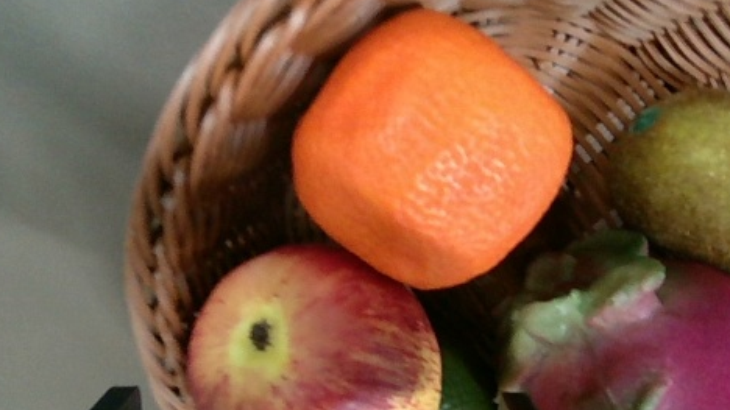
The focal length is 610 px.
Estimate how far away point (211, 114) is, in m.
0.151
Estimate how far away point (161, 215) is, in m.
0.162
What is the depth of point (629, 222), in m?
0.205
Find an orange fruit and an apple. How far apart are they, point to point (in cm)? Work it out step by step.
Orange fruit: at (432, 145), depth: about 14.4 cm
Apple: at (314, 356), depth: about 14.8 cm
Difference in the image plane: about 5.9 cm
Depth difference = 14.8 - 14.4 = 0.4 cm
Distance = sqrt(difference in the image plane^2 + depth difference^2) = sqrt(5.9^2 + 0.4^2) = 5.9 cm
